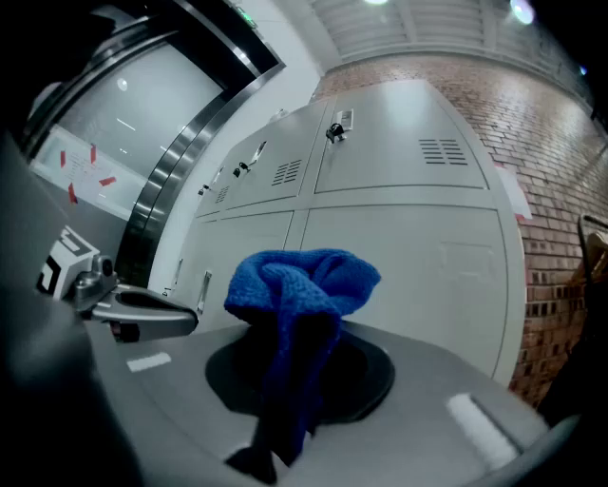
> Depth reading at the spot at (423, 323) (m)? Number only.
0.104
> Is it the spot at (328, 167) or the spot at (220, 211) that's farther from the camera?
spot at (220, 211)
> Roughly how far is the spot at (437, 236) from the spot at (220, 211) in the actual scene (m)? Number only.
0.499
> Could you estimate how far the spot at (424, 209) is from the camera (m)? Number only.
0.140
> Identify whichever of the spot at (191, 197) and the spot at (437, 236) lies farther from the camera.
spot at (191, 197)
